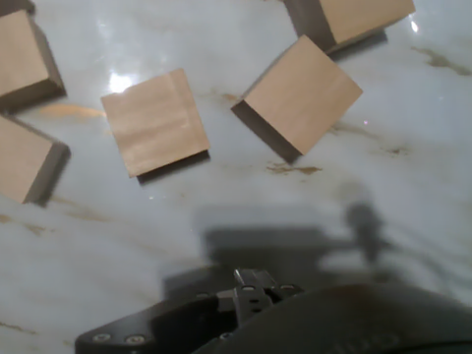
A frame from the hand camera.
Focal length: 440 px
I'd like to know the width of the block at (152, 114).
Answer:
Maybe 0.059m.
